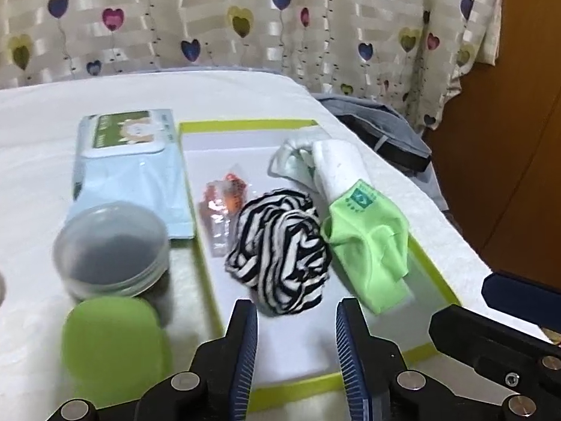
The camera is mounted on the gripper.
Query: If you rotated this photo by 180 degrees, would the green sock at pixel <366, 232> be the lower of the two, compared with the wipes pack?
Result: No.
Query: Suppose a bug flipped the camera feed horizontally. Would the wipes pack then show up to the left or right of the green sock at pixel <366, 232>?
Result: Right.
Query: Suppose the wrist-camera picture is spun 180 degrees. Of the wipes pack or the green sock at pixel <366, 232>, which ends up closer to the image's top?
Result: The green sock.
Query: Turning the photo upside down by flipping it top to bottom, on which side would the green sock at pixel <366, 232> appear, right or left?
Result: Right.
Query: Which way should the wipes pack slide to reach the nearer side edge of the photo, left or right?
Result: Left.
